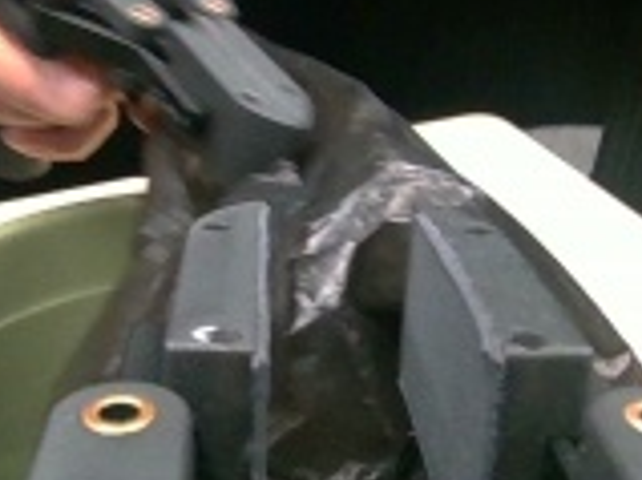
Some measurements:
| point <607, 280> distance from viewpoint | 604 mm |
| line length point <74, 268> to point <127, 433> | 224 mm |
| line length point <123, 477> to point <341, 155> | 131 mm |
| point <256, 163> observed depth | 189 mm |
